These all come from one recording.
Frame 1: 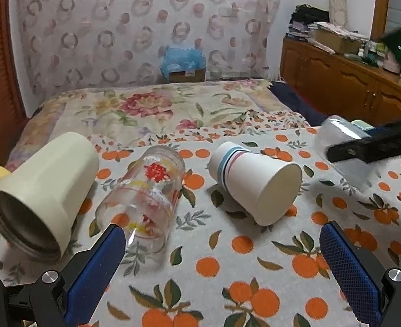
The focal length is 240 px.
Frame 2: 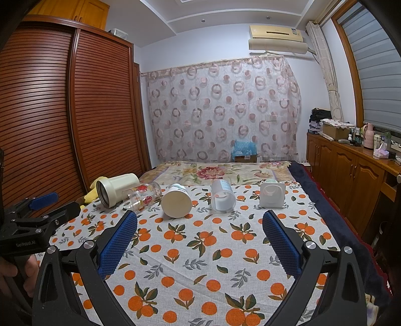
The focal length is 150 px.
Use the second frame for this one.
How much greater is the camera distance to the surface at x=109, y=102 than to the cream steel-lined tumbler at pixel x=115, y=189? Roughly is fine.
24in
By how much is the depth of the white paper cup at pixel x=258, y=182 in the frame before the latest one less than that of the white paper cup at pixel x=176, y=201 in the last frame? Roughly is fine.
5in
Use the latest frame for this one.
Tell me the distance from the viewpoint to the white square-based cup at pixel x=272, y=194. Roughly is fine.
13in
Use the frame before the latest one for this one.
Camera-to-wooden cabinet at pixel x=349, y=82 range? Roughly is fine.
54in
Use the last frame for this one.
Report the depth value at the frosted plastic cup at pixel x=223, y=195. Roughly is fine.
14in
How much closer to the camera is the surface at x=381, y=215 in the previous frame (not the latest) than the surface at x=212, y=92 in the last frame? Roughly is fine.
71in
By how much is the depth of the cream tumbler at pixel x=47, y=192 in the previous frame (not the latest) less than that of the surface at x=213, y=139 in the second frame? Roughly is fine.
82in
